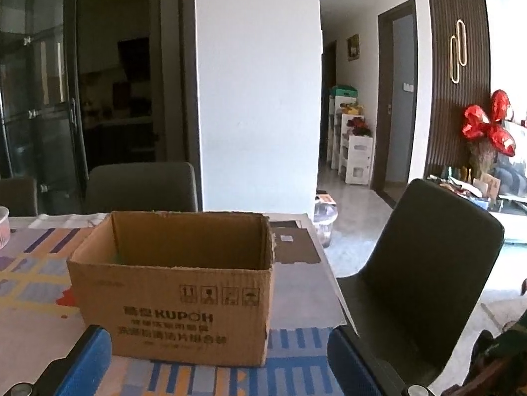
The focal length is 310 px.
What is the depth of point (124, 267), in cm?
30.6
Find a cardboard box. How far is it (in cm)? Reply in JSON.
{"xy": [175, 285], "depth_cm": 30.8}
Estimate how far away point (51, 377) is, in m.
0.077
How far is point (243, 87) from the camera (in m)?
1.321
